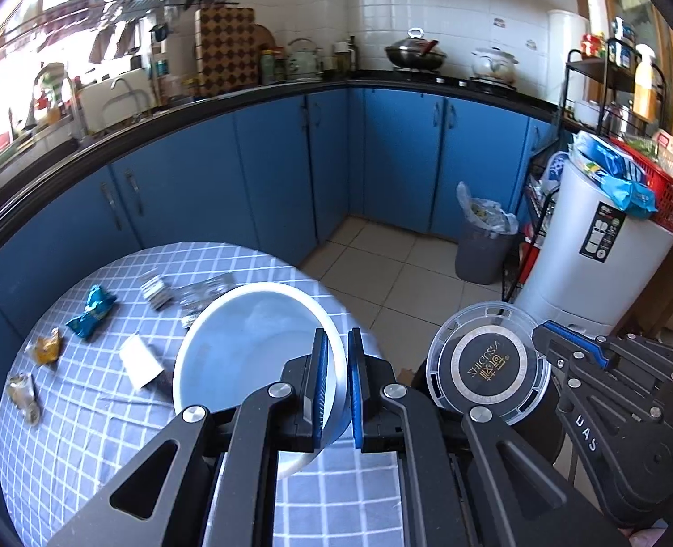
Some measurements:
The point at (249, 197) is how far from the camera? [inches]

~31.7 in

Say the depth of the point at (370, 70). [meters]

~1.369 m

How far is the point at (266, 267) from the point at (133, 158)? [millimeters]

~425 mm

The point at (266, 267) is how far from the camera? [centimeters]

~33.0 cm

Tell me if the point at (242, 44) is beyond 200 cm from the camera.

no

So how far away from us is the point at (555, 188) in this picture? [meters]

~0.554 m

